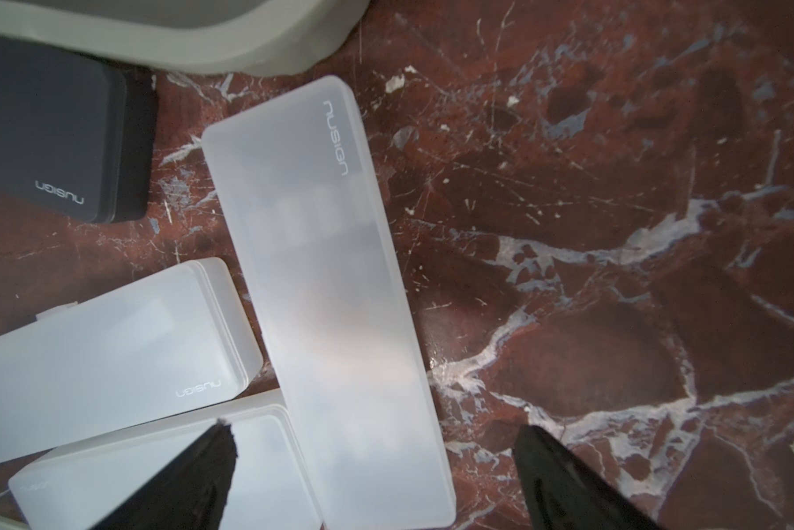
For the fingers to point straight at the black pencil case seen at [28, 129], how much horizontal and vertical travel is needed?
16.4 centimeters to the left, 7.9 centimeters up
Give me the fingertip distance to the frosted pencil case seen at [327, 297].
around 6.0 centimeters
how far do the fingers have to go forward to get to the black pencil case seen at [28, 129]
around 8.8 centimeters
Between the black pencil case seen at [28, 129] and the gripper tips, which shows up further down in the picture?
the gripper tips
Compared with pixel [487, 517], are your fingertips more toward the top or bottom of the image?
top
